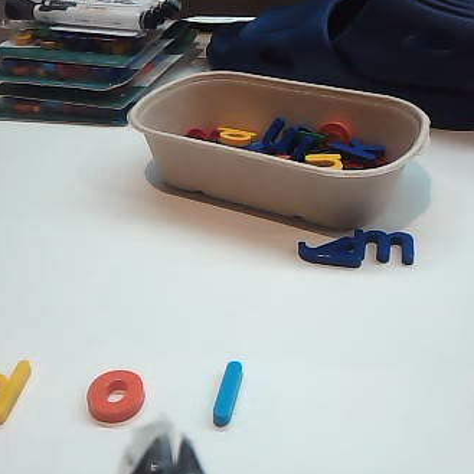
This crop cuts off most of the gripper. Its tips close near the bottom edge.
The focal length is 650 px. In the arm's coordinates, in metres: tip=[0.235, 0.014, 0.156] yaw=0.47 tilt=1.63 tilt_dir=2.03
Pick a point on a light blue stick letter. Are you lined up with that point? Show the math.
Light blue stick letter: at (228, 392)
Going straight down, the gripper lands: below the image
Offset right in the image ≈ -0.001 m
Offset up in the image ≈ 0.141 m
Image right, in the arm's axes = (cos(yaw), sin(yaw)) = (cos(0.47), sin(0.47)) = (0.892, 0.453)
Image up, in the arm's axes = (-sin(yaw), cos(yaw)) = (-0.453, 0.892)
Move = offset right × image right + offset up × image up = -0.001 × (0.892, 0.453) + 0.141 × (-0.453, 0.892) = (-0.065, 0.125) m
Goal = tip + move = (0.235, 0.014) + (-0.065, 0.125) = (0.170, 0.139) m
Distance to move = √((-0.065)² + 0.125²) = 0.141 m
Lined up (within 0.02 m)? 0.141 ≥ 0.02, so no
